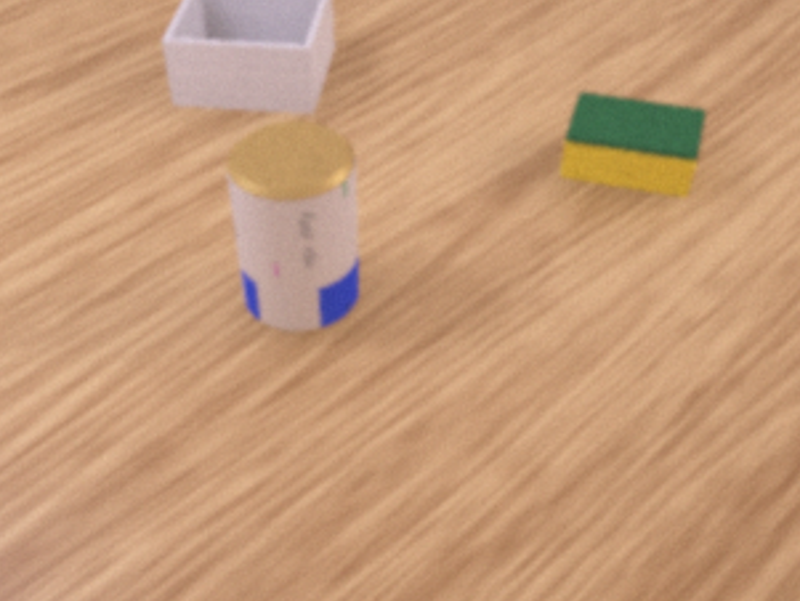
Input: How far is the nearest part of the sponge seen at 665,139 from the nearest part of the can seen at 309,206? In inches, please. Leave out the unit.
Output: 7.1
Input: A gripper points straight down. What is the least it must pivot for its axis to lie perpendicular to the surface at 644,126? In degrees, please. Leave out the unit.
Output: 0
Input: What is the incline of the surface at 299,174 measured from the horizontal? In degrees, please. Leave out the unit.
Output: 1
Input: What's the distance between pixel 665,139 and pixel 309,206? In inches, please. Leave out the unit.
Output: 11.2
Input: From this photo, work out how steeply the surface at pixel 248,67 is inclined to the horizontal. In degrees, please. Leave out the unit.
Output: 90
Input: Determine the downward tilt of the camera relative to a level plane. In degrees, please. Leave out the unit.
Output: 43
